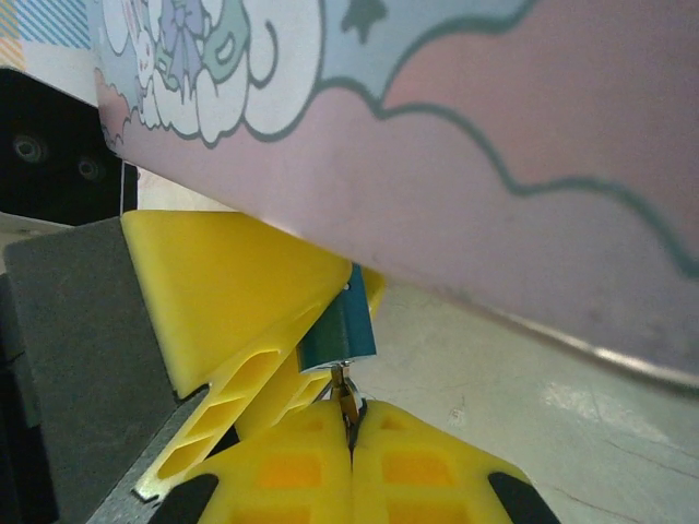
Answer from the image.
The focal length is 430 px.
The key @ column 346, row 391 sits 9 centimetres from the camera.
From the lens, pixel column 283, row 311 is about 8 centimetres away.
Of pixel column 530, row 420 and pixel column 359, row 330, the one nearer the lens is pixel column 359, row 330.
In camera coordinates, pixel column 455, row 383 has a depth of 13 centimetres.
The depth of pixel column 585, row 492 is 10 centimetres.
